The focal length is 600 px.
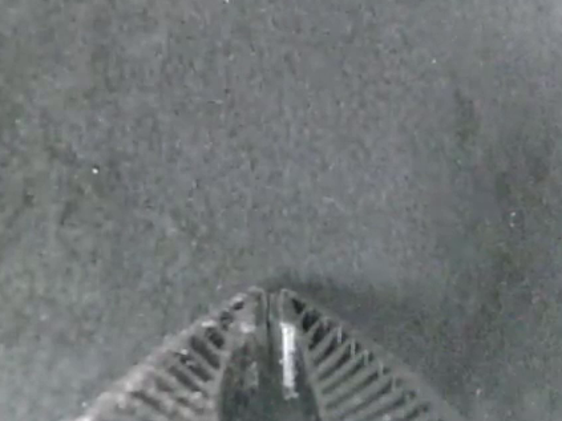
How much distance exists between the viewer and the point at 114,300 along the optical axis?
0.411 feet

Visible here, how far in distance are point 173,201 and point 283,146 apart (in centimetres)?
2.7

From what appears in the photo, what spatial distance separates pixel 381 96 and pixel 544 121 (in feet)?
0.141

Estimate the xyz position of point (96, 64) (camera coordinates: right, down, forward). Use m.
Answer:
(-0.037, -0.030, 0.129)

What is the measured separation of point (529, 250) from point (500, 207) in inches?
0.51

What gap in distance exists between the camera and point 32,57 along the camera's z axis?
4.99 inches

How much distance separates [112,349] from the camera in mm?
125

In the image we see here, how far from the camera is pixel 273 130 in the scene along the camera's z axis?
13.4 centimetres

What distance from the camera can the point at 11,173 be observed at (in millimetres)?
124

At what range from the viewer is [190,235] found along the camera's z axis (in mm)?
129

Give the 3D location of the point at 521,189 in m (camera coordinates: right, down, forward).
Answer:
(0.059, -0.005, 0.143)

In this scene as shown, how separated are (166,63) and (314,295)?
59 mm

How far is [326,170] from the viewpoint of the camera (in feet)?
0.444

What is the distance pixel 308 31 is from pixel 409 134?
0.108 feet

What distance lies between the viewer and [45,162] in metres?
0.125

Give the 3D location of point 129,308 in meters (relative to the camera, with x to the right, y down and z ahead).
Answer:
(-0.031, 0.020, 0.126)

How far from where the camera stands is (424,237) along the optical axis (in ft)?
0.452

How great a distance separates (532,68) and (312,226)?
0.069m
